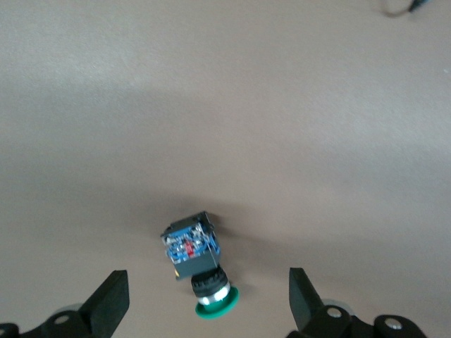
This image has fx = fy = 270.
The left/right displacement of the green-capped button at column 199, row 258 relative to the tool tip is 1 cm to the left.
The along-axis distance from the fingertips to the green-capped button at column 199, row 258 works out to 4 cm.
